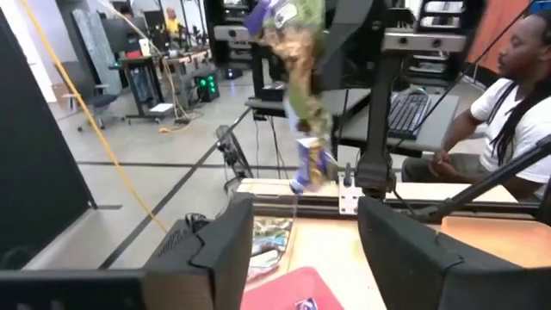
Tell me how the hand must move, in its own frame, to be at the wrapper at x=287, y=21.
0.4 cm left; 7.6 cm up; 9.1 cm forward.
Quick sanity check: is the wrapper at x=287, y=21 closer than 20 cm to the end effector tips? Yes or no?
Yes.
